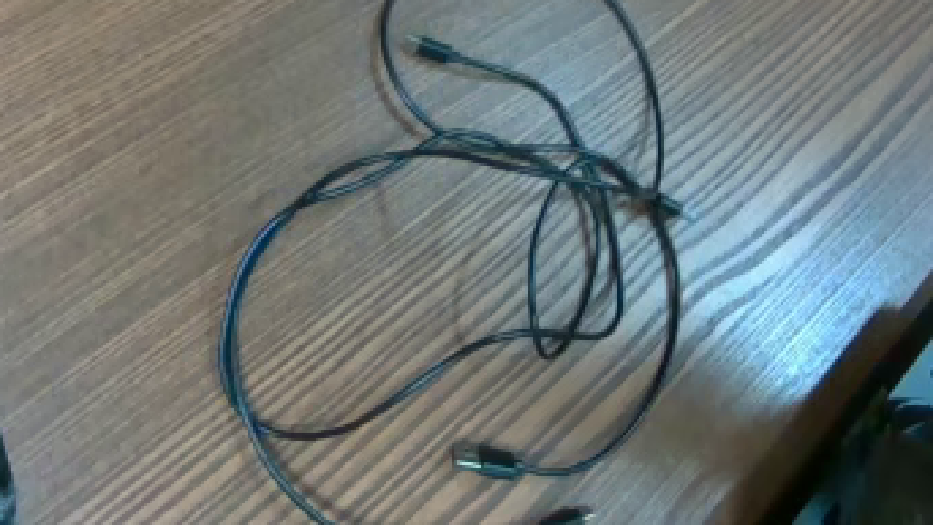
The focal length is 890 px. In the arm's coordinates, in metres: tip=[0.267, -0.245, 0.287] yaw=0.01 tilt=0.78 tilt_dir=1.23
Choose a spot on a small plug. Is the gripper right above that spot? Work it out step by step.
Small plug: pixel (482, 458)
Spot straight below the gripper: (210, 409)
Error right in the picture: about 0.124 m
Error up in the picture: about -0.021 m
Picture right, in the arm's axes = (cos(yaw), sin(yaw)) = (cos(0.01), sin(0.01)) = (1.000, 0.010)
Picture up, in the arm's axes = (-sin(yaw), cos(yaw)) = (-0.010, 1.000)
Move = error right * picture right + error up * picture up = 0.124 * (1.000, 0.010) + (-0.021) * (-0.010, 1.000) = (0.124, -0.020) m
Goal = tip + move = (0.267, -0.245) + (0.124, -0.020) = (0.391, -0.265) m
Distance to move = sqrt(0.124^2 + (-0.020)^2) = 0.126 m
Lined up (within 0.02 m)? 0.126 >= 0.02, so no
